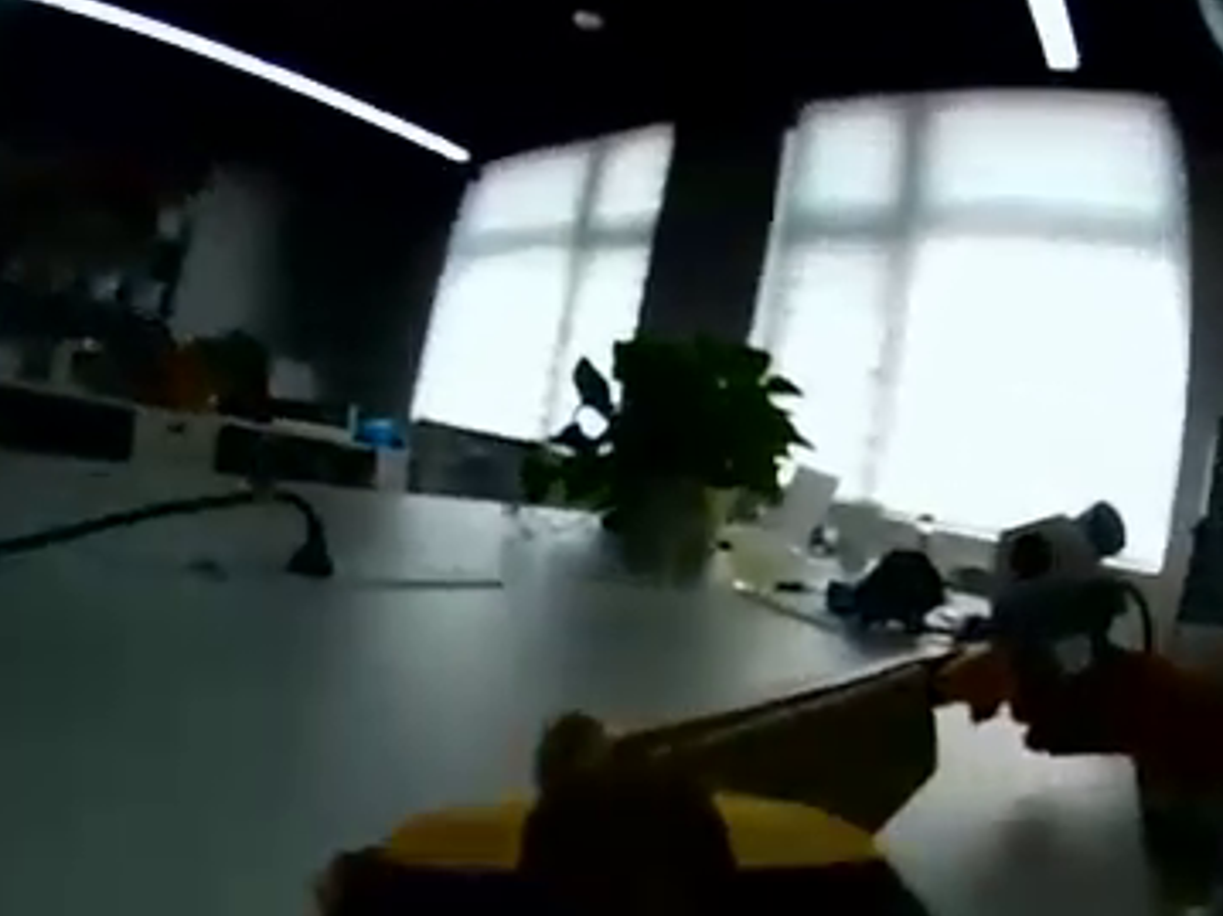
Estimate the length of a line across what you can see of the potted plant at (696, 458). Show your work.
True size ≈ 35.7 cm
Endpoints: (580, 397), (772, 499)
Size in the image = √((772 − 580)² + (499 − 397)²) = 217 px
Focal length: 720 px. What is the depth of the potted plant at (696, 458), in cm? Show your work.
Distance from the camera = focal length × true size / size in the image = 720 × 35.7 / 217 = 118.5 cm
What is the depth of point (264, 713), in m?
0.271
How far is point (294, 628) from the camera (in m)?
0.397
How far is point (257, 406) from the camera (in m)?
2.910
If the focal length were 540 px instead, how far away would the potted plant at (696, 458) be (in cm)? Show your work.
Distance from the camera = focal length × true size / size in the image = 540 × 35.7 / 217 = 88.8 cm
